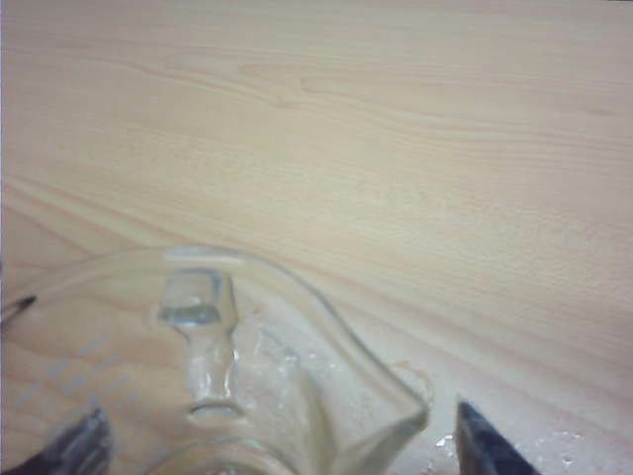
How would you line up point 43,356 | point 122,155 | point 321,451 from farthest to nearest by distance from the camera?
point 122,155, point 43,356, point 321,451

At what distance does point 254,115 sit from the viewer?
251mm

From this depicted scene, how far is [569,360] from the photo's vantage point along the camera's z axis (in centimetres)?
12.6

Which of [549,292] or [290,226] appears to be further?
[290,226]

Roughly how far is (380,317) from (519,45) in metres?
0.241

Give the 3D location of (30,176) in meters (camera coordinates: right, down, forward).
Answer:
(-0.142, -0.029, 0.220)

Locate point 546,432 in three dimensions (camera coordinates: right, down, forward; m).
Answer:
(0.056, 0.049, 0.112)

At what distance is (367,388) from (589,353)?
2.50 inches

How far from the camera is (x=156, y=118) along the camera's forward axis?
0.257 metres

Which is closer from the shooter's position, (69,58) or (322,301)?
(322,301)

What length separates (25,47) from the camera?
372 millimetres

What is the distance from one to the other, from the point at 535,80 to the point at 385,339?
0.197 metres

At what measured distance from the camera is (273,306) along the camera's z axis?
0.149 meters

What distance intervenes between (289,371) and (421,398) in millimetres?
38

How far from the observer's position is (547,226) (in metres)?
0.167

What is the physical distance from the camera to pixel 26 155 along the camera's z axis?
235 mm

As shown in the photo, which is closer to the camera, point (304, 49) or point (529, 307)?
point (529, 307)

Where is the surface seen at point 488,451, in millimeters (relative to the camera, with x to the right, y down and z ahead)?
(29, 38, 80)

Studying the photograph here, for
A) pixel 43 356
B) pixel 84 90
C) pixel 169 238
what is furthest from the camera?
pixel 84 90

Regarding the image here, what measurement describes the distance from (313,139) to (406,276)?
0.334ft

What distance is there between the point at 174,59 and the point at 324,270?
0.782ft

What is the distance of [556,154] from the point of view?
0.658 feet

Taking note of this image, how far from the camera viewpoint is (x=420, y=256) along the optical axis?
160 millimetres
